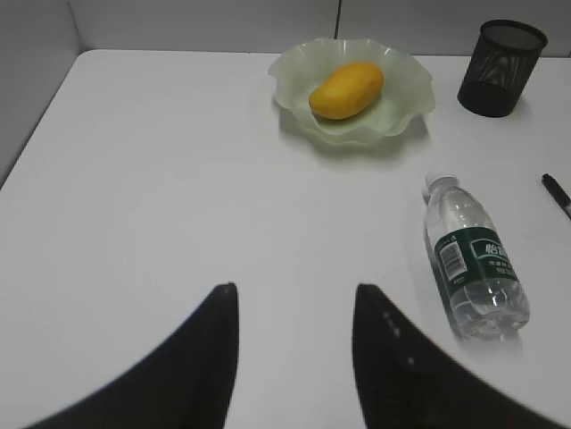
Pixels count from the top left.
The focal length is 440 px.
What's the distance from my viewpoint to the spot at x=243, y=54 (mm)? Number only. 698
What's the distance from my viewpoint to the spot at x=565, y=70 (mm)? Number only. 704
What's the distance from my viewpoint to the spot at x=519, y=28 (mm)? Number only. 594
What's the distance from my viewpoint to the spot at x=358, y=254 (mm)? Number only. 433
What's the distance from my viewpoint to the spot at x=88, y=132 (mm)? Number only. 544
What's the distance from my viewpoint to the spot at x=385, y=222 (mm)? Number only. 463
